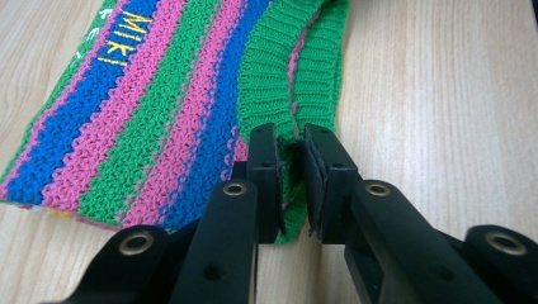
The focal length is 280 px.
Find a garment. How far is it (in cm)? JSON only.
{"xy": [193, 70], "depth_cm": 11.8}
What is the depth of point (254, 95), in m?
0.109
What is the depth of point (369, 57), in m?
0.137
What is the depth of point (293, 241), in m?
0.107
